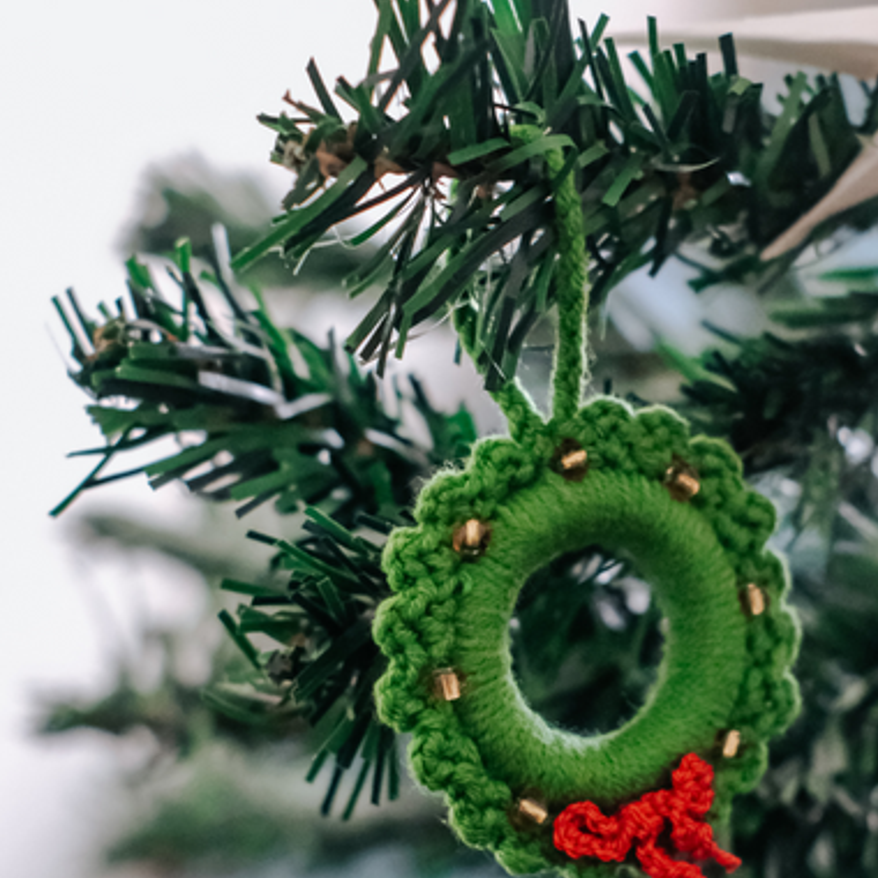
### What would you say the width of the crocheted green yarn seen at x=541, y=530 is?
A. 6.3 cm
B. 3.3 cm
A.

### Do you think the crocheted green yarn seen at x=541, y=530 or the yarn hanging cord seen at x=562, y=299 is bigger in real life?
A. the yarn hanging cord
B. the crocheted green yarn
B.

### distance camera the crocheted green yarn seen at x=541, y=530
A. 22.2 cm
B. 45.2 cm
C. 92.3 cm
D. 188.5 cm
A.

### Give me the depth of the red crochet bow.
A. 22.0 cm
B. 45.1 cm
A.

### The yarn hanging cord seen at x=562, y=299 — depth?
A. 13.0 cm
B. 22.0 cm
B.

